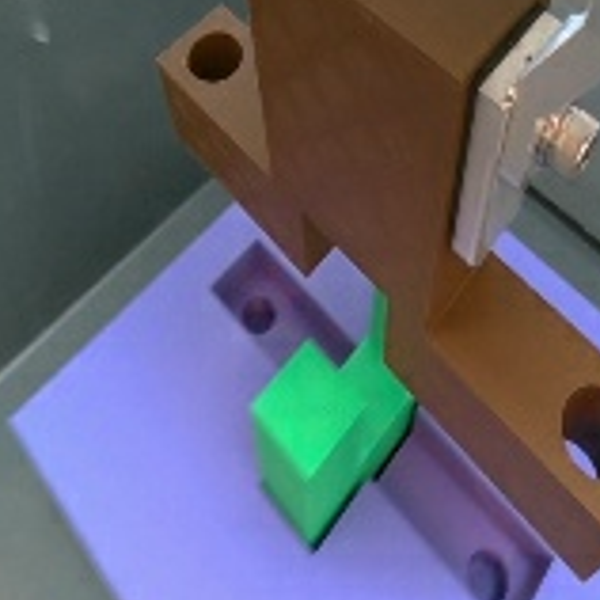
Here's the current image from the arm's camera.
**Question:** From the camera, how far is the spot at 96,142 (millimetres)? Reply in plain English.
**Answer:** The camera sees the spot at 96,142 at a depth of 344mm.

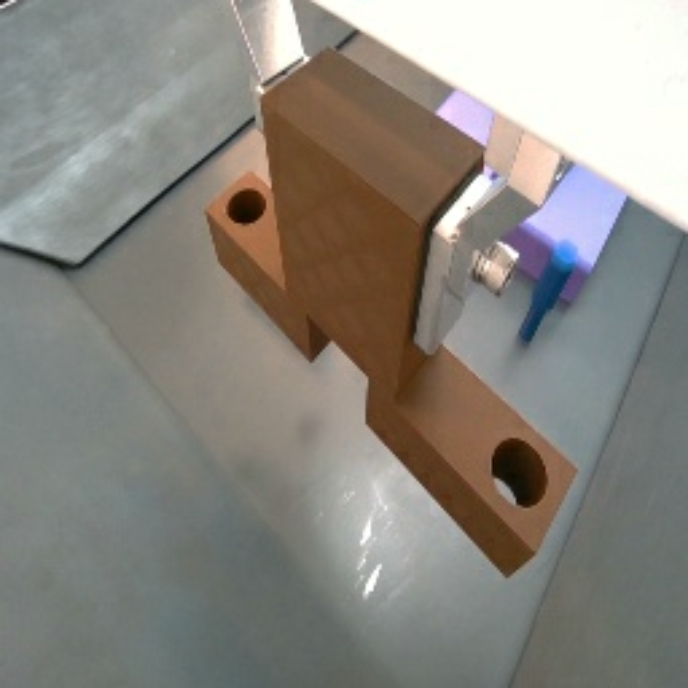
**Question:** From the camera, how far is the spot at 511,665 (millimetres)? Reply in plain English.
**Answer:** The camera sees the spot at 511,665 at a depth of 329mm.

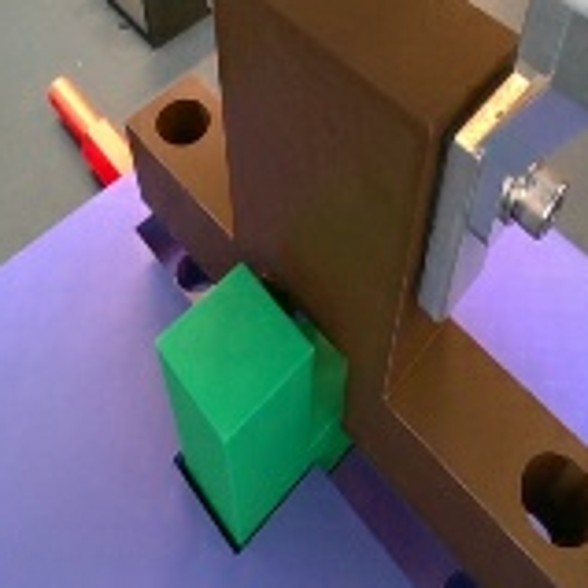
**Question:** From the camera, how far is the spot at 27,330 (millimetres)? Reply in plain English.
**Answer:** The camera sees the spot at 27,330 at a depth of 218mm.

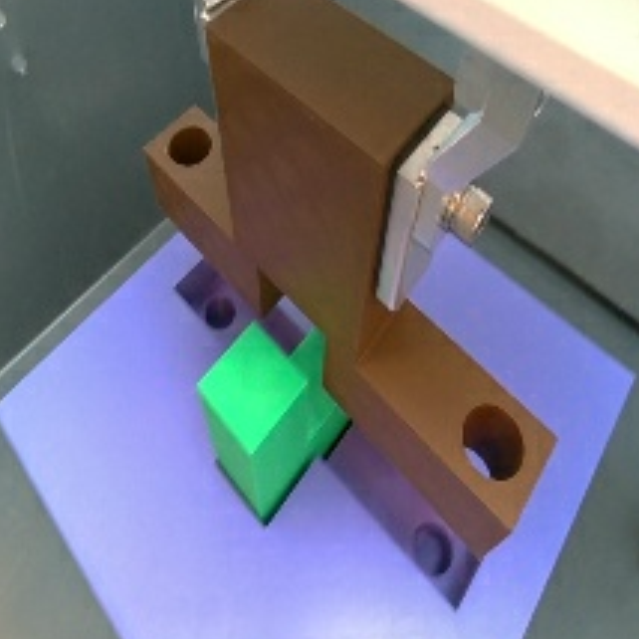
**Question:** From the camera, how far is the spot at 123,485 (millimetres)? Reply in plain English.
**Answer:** The camera sees the spot at 123,485 at a depth of 209mm.

